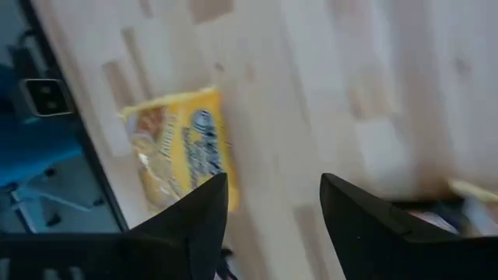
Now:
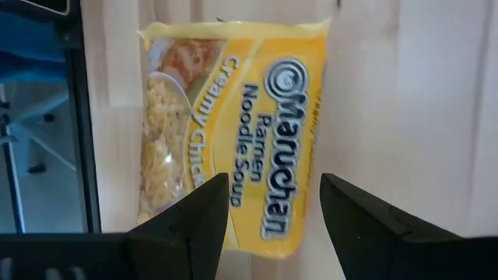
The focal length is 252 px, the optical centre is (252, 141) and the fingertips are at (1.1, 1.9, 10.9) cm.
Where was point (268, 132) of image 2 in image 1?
[202, 150]
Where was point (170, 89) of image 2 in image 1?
[146, 142]
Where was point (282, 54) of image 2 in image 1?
[196, 107]
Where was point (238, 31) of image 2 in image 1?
[170, 100]
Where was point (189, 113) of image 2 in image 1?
[159, 151]
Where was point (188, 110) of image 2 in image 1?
[158, 149]
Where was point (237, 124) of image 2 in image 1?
[185, 150]
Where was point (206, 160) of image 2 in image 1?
[176, 173]
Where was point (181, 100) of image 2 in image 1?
[153, 146]
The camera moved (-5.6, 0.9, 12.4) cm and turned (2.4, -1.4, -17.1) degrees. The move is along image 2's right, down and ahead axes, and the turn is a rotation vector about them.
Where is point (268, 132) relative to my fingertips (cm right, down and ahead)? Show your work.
In image 1: (202, 150)
Lens distortion: small
Corrected for the turn = (202, 150) rotated by (-2.4, 1.4, 17.1) degrees = (206, 146)
Disparity in x = 206 - 268 = -62 px
Pixels from centre = 206 - 252 = -46 px
Depth = (focal length * move right - pixels from centre * move ahead) / disparity = (252 * (-5.6) - (-46) * 12.4) / (-62) = (-1411.2 - (-570.4)) / (-62) = -840.8 / (-62) = 13.6 cm
Right of the camera = (x - centre x) * depth / focal length = (268 - 252) * 13.6 / 252 = 0.9 cm
Down from the camera = (y - centre y) * depth / focal length = (132 - 141) * 13.6 / 252 = -0.5 cm
From the fingertips = (right, down, depth) - fingertips = (0.9, -0.5, 13.6) - (1.1, 1.9, 10.9) = (-0.2, -2.4, 2.7) cm
Between the fingers? no
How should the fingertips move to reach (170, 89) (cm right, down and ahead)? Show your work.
In image 1: (146, 142)
Lens distortion: small
Corrected for the turn = (146, 142) rotated by (-2.4, 1.4, 17.1) degrees = (156, 122)
Disparity in y = 122 - 89 = 33 px
Pixels from centre = 122 - 141 = -19 px
Depth = (focal length * move down - pixels from centre * move ahead) / disparity = (252 * 0.9 - (-19) * 12.4) / 33 = (226.8 - (-235.6)) / 33 = 462.4 / 33 = 14.0 cm
Right of the camera = (x - centre x) * depth / focal length = (170 - 252) * 14.0 / 252 = -4.6 cm
Down from the camera = (y - centre y) * depth / focal length = (89 - 141) * 14.0 / 252 = -2.9 cm
From the fingertips = (right, down, depth) - fingertips = (-4.6, -2.9, 14.0) - (1.1, 1.9, 10.9) = (-5.7, -4.8, 3.1) cm
Between the fingers? no
